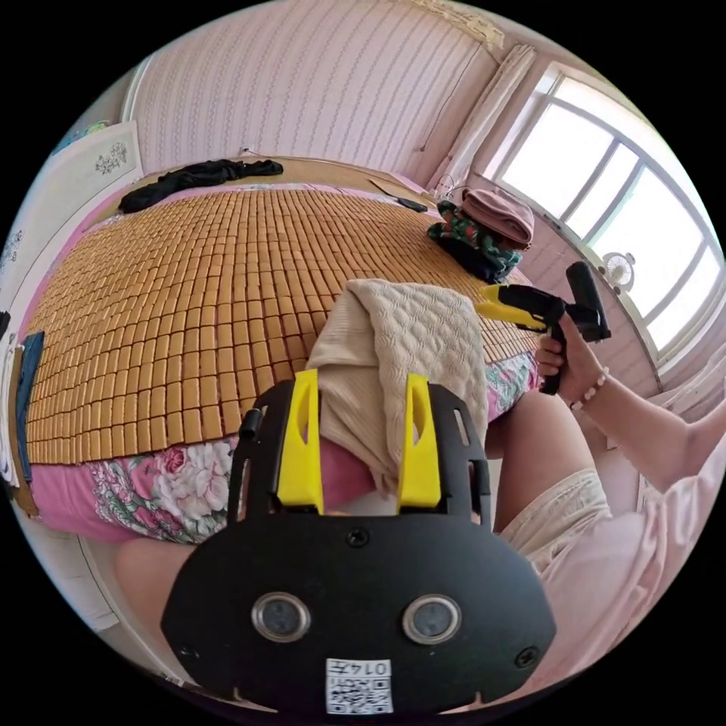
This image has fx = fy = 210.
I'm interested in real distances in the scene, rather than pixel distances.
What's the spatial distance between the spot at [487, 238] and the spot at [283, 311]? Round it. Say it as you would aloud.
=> sixty-eight centimetres
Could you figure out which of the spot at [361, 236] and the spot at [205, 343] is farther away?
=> the spot at [361, 236]
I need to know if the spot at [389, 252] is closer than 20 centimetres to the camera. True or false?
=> false
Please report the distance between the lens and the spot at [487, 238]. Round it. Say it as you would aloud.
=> fifty-six centimetres
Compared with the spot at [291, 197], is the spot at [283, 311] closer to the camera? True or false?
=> true
